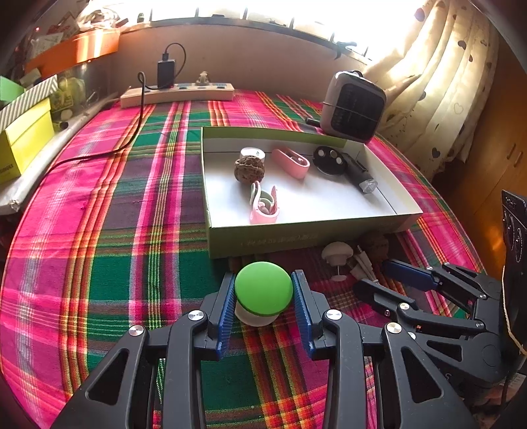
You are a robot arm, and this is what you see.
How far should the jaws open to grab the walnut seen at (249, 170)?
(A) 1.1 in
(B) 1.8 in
A

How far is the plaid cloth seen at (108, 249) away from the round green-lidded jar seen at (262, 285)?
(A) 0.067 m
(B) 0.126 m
B

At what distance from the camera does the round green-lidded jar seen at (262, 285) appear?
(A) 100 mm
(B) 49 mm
A

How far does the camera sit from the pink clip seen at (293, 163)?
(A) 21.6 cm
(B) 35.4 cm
A

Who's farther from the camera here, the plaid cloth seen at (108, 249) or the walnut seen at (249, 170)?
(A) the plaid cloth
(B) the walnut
B

